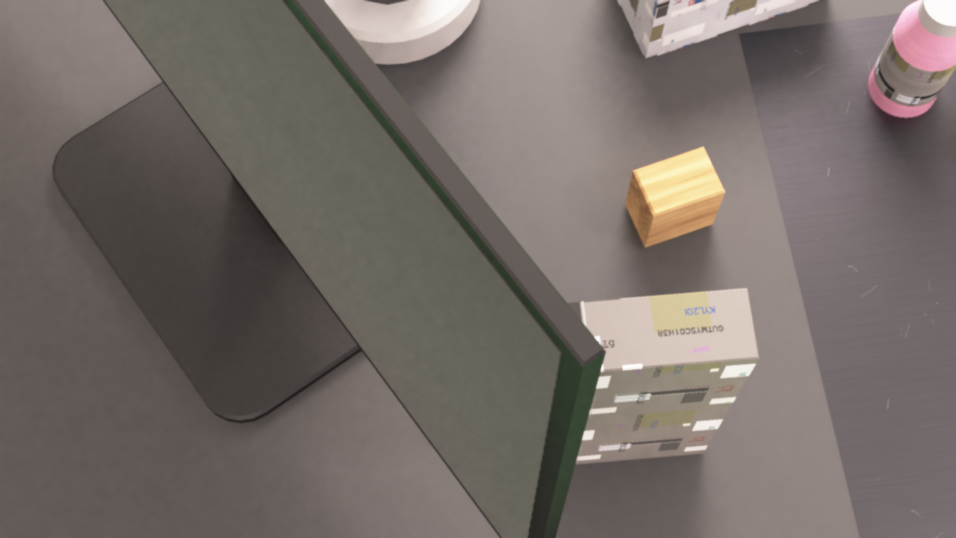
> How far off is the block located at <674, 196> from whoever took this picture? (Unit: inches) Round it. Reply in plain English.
34 inches or so.
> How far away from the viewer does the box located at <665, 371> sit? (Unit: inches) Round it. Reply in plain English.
Its depth is about 27 inches.
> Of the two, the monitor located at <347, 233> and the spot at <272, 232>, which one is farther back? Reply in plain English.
It's the spot at <272, 232>.
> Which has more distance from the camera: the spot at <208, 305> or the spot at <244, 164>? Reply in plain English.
The spot at <208, 305>, I'd say.
